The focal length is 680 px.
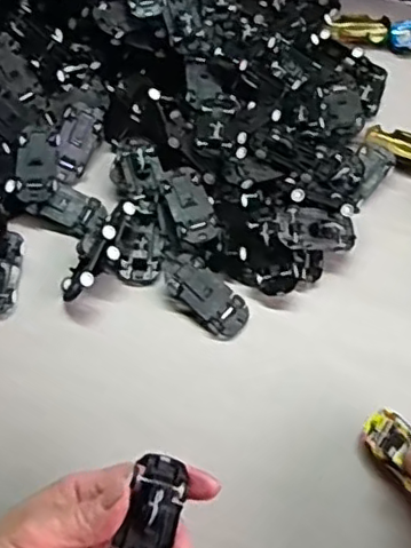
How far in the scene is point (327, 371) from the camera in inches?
18.33

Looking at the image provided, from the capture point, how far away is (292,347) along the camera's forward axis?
47.3cm

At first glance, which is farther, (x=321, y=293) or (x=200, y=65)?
(x=200, y=65)

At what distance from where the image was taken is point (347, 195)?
52.0 cm

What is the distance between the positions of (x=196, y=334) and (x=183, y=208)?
0.292 ft

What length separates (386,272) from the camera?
0.495 meters

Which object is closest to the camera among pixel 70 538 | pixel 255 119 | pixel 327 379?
pixel 70 538

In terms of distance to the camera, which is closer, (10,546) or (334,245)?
(10,546)

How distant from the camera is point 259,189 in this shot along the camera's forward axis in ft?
1.645

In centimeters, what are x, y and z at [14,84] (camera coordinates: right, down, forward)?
(-15.0, -14.9, 51.7)

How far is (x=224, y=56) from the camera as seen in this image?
0.545 metres

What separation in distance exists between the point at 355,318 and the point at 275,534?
0.147 metres

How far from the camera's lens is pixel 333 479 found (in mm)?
438

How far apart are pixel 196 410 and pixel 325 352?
9.5 cm

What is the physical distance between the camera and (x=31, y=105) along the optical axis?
20.59 inches

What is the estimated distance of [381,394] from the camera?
457 millimetres

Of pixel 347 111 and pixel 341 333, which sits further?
pixel 347 111

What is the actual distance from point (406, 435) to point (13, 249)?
28.9cm

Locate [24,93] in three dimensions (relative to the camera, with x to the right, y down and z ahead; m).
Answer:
(-0.143, -0.142, 0.520)

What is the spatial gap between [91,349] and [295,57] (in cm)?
29.8

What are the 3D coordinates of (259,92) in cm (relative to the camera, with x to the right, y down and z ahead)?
(4.4, -14.9, 54.5)

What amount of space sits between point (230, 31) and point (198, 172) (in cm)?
14.2

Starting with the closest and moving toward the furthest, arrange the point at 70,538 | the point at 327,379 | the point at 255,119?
the point at 70,538, the point at 327,379, the point at 255,119
